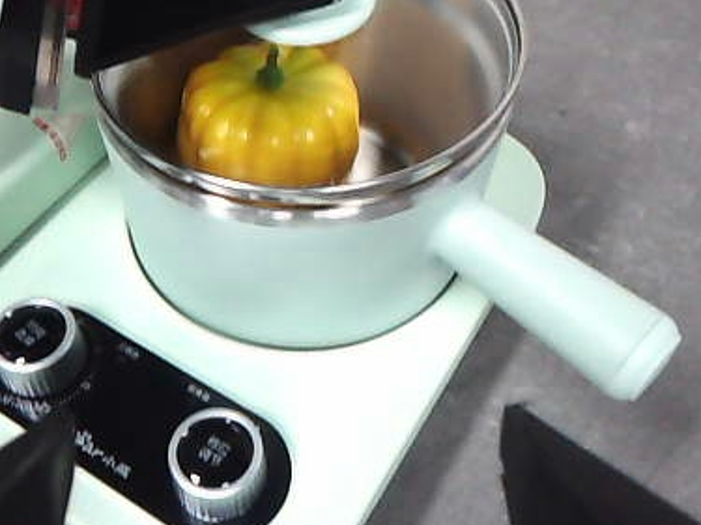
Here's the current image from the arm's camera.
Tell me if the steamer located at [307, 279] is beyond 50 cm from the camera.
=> No.
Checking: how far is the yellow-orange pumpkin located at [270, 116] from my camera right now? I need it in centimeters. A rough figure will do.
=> 34
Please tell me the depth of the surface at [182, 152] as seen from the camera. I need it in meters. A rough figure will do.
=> 0.36
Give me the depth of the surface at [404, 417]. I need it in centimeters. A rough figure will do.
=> 32
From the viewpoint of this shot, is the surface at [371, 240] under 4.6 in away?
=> No.
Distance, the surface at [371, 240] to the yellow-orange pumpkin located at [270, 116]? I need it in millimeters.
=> 89
